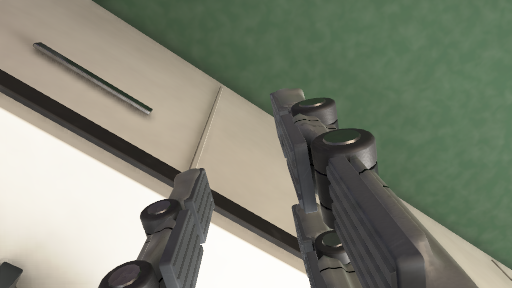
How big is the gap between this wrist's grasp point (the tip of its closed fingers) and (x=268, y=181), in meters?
0.538

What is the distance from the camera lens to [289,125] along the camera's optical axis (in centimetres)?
10.5

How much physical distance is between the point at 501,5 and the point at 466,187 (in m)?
0.625

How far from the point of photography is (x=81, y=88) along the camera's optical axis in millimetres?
546

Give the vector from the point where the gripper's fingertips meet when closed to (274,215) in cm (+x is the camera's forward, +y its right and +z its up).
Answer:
(42.5, 3.3, -9.0)

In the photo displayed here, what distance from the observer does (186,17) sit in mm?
1110

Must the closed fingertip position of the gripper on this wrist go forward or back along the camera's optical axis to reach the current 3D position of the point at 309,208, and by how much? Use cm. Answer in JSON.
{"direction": "back", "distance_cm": 5.0}

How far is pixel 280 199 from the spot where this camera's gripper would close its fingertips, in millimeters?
503

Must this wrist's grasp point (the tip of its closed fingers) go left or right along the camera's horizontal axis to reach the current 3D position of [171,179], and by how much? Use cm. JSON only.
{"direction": "left", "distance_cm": 6.6}

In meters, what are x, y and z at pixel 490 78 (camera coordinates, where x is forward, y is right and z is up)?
(1.194, 0.774, 0.216)

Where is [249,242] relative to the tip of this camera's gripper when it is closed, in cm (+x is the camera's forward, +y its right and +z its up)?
(15.2, -0.2, -5.8)

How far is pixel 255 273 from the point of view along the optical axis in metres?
0.305

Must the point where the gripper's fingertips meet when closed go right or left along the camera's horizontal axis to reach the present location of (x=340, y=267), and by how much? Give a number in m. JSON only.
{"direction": "right", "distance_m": 0.033}

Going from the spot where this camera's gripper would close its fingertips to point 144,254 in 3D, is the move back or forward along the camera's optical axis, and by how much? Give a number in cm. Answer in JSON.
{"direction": "back", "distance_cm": 3.7}

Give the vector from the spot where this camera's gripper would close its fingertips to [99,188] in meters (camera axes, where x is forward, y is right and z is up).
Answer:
(0.130, -0.115, -0.011)

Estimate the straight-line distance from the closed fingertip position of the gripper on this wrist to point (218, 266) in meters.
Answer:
0.178

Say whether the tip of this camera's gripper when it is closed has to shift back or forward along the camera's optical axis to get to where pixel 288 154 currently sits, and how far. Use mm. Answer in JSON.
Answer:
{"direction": "back", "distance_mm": 43}

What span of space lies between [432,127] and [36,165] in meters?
1.249

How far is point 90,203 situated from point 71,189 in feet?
0.057

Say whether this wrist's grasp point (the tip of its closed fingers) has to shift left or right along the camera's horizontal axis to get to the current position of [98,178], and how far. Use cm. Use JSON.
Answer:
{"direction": "left", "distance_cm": 11.5}
